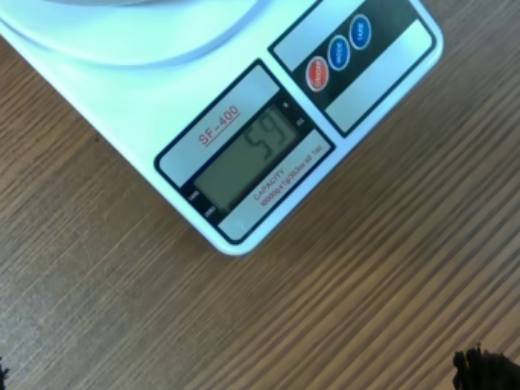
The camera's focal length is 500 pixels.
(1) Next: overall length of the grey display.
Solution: It measures roughly 5 centimeters.
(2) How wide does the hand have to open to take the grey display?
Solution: I'd estimate 2 centimeters.
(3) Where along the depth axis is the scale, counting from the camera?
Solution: Somewhere near 22 centimeters.
